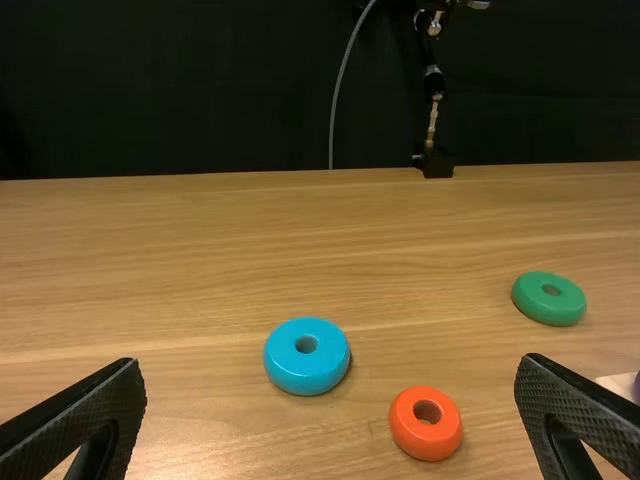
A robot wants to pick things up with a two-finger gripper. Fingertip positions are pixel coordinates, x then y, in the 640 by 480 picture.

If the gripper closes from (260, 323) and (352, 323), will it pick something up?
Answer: No

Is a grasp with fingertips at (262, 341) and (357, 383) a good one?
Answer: Yes

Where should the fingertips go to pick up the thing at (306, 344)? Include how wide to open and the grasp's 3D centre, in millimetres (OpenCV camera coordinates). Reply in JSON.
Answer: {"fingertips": [[250, 361], [363, 361]], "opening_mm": 81, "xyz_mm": [-12, 89, 281]}

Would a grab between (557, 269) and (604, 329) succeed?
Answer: No

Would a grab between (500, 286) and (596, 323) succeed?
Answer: Yes

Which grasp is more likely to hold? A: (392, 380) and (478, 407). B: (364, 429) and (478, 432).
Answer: B

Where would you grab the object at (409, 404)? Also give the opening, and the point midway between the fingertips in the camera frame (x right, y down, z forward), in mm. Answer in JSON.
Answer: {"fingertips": [[372, 410], [478, 453]], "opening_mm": 65, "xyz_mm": [60, 118, 237]}

